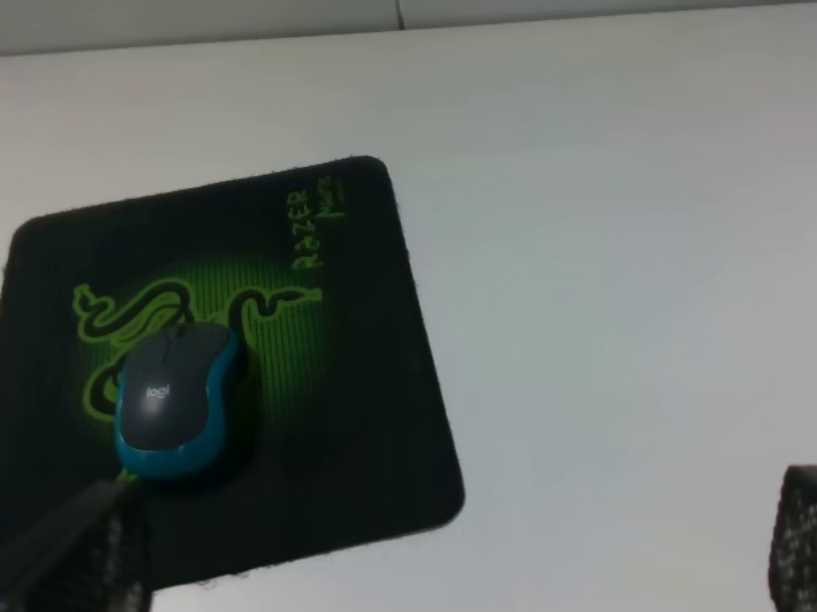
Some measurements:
Query: Measure how far the mouse is from the gripper's fingertips.
Result: That's about 12.3 inches.
